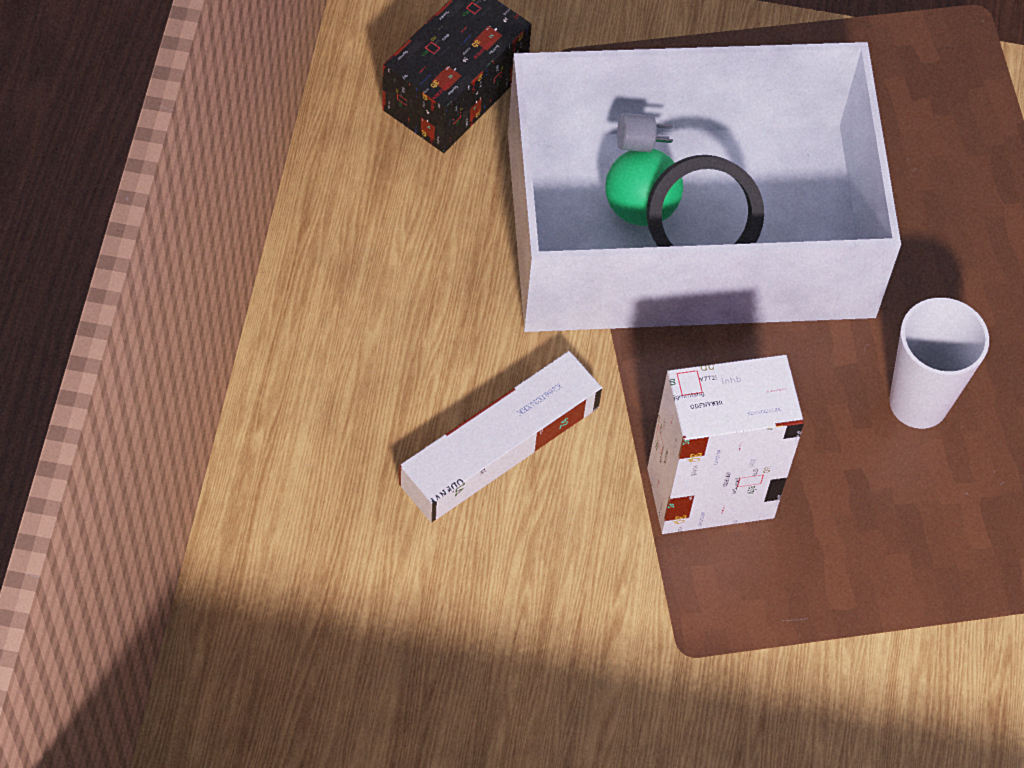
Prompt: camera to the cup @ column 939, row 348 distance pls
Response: Around 213 centimeters.

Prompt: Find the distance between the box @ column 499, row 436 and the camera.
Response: It's 208 centimeters away.

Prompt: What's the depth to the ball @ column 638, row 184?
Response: 217 centimeters or so.

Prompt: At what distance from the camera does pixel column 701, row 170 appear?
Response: It's 225 centimeters away.

